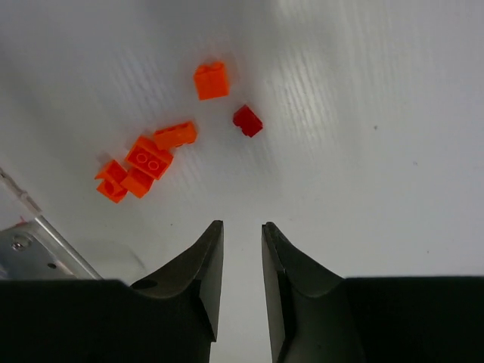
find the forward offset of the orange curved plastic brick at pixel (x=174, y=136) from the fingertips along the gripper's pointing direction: Around 5.5 cm forward.
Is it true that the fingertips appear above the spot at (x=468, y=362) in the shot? Yes.
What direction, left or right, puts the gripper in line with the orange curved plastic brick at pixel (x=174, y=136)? Left, I think.
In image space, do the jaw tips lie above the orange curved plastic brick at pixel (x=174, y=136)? No.
